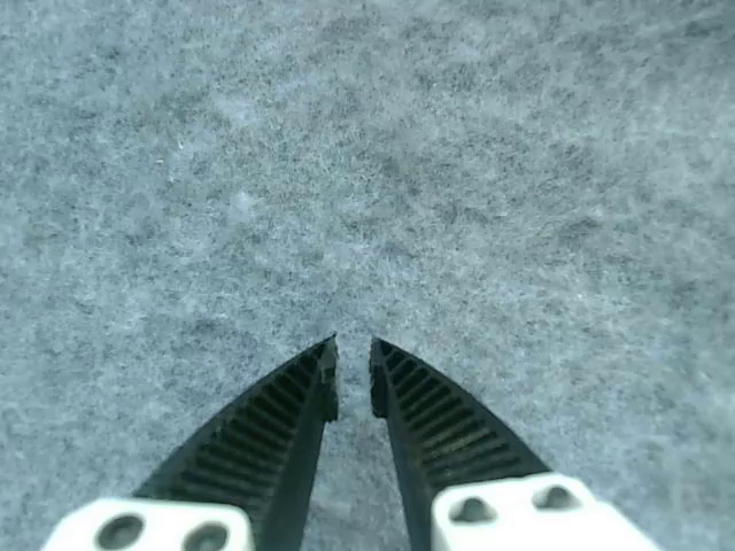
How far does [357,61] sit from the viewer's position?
0.138m

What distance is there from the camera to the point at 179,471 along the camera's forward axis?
81 mm

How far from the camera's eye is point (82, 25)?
0.489 ft

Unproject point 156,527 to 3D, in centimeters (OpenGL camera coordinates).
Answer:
(-2.7, -3.2, -6.6)

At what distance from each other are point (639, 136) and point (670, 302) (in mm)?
42

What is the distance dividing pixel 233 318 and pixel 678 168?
0.118 m

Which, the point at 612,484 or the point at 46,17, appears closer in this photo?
the point at 612,484

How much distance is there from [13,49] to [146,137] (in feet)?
0.169

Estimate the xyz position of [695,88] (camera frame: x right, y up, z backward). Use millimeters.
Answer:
(81, 46, -128)

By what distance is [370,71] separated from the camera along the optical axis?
0.451 ft

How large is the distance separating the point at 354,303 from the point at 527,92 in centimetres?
7.0

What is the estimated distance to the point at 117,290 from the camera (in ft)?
0.464

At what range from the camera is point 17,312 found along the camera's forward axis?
14.5cm

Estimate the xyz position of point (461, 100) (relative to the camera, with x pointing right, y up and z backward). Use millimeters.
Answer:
(24, 46, -135)

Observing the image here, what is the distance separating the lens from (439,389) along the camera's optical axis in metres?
0.108

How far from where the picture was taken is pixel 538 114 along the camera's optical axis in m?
0.132

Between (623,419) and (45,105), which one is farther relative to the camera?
(45,105)

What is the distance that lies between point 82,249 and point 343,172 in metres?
0.076

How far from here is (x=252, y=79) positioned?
0.142 meters
